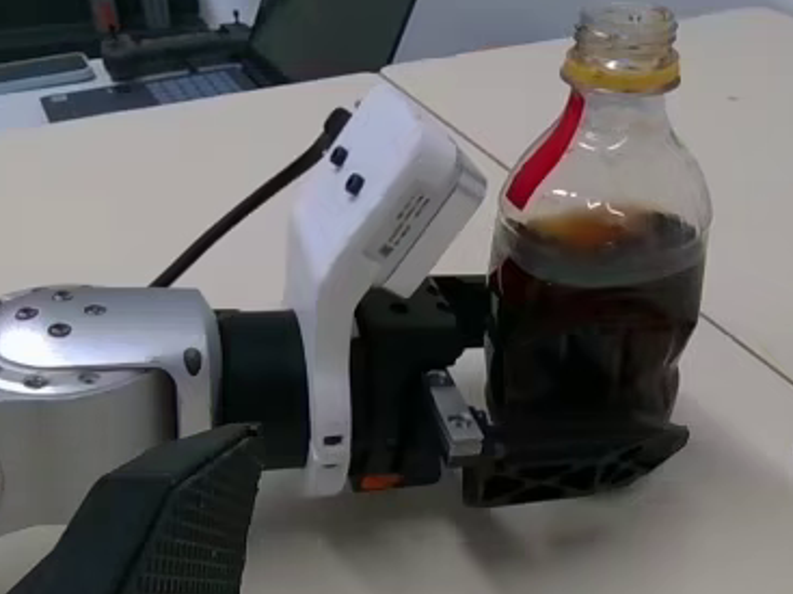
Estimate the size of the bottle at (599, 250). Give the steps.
True span ≈ 12.1 cm
Edges: (577, 429), (631, 4)
Apparent span = √((631 - 577)² + (429 - 4)²) = 428 px
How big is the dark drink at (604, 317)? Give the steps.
True span ≈ 6.1 cm
Edges: (493, 317), (696, 317)
Apparent span = 696 - 493 = 203 px
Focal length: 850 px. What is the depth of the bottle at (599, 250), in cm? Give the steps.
Distance = focal length · true span / apparent span = 850 · 12.1 / 428 = 24.0 cm
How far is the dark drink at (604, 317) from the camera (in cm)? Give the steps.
Distance = focal length · true span / apparent span = 850 · 6.1 / 203 = 25.5 cm
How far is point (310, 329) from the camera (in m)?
0.228
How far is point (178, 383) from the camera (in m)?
0.217
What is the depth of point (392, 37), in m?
0.854
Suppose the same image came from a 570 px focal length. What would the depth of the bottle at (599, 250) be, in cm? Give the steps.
Distance = focal length · true span / apparent span = 570 · 12.1 / 428 = 16.1 cm
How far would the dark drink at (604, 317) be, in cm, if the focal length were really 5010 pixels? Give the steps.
Distance = focal length · true span / apparent span = 5010 · 6.1 / 203 = 150.5 cm
